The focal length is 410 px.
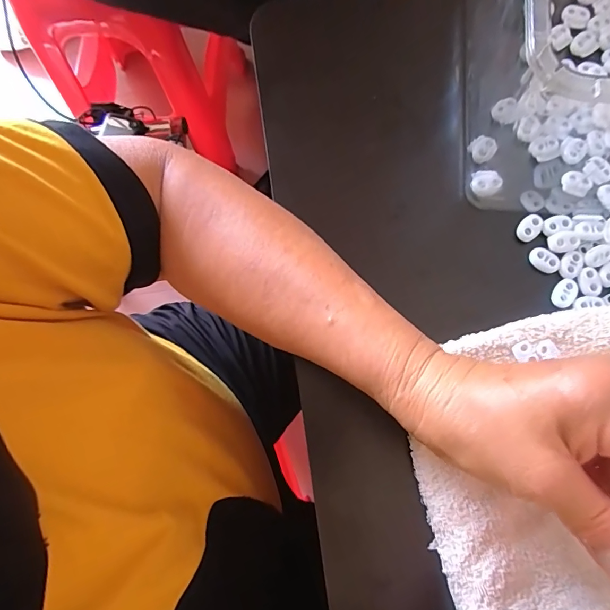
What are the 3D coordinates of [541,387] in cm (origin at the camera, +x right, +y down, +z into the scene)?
(9.8, 3.5, 16.3)

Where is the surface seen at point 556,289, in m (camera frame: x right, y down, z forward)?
(0.185, -0.011, 0.293)

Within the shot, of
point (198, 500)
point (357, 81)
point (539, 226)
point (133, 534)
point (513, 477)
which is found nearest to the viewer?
point (513, 477)

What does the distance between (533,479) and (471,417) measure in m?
0.034

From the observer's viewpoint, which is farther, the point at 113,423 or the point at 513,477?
the point at 113,423

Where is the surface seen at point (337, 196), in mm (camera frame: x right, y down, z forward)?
(27, -86, 331)

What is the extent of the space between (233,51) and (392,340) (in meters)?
1.100

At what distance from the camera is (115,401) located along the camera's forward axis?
216mm

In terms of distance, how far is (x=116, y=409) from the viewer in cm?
21.6

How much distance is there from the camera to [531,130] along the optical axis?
0.315 meters

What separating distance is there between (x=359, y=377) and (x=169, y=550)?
14.4cm

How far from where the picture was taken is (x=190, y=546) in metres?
0.238

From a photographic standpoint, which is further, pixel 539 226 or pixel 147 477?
pixel 539 226

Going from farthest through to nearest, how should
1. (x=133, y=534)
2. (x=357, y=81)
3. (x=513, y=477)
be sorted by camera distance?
1. (x=357, y=81)
2. (x=133, y=534)
3. (x=513, y=477)

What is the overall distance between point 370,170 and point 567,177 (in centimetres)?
15.0

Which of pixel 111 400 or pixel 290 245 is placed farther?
pixel 290 245

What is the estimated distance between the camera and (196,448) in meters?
0.277

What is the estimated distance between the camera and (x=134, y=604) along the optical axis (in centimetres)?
19.3

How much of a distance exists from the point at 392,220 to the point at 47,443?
0.265m

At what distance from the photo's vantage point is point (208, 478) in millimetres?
279

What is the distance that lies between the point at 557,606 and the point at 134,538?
248 millimetres

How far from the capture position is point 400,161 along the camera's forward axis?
33.6 centimetres

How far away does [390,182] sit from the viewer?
0.332 m
